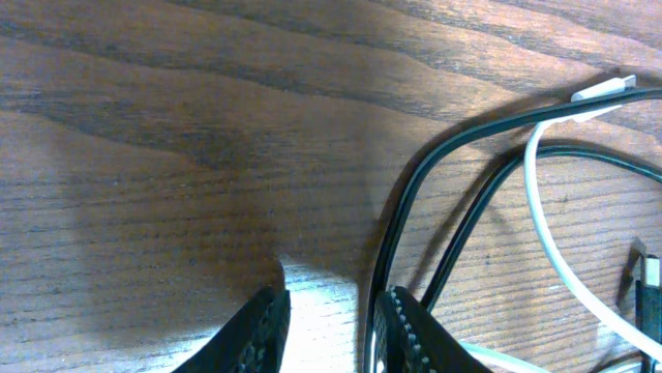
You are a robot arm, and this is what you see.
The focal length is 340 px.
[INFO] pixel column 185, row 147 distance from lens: 82 mm
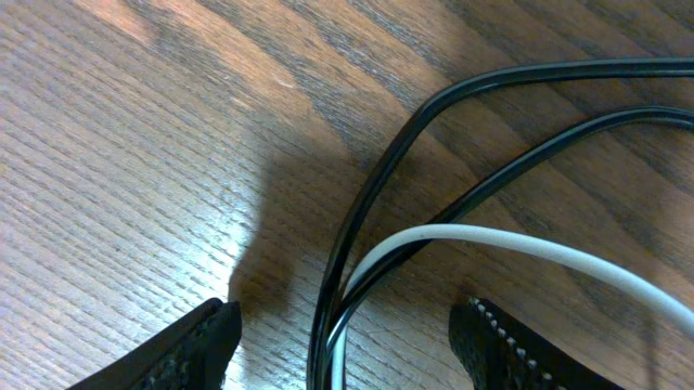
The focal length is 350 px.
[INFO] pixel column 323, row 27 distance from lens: 89 mm
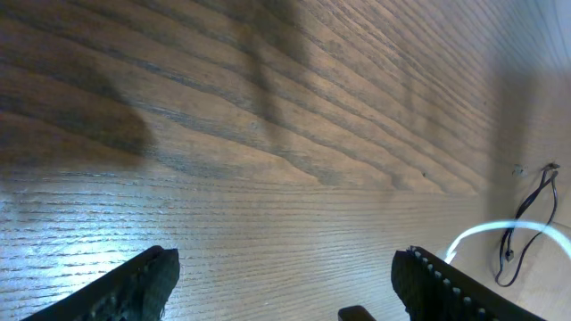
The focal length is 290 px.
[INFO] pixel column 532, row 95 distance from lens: 380 mm
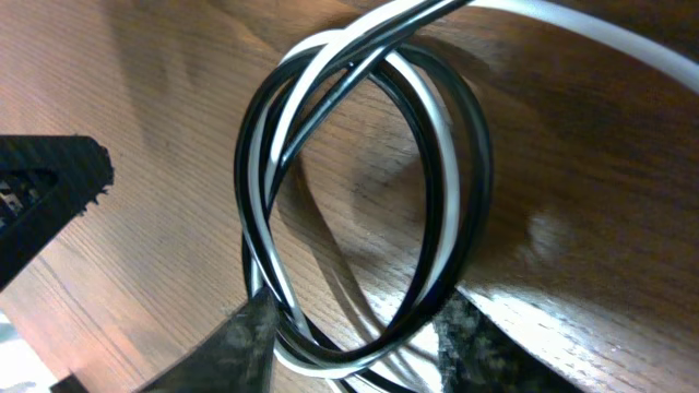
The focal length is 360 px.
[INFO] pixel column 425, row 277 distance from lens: 95 mm
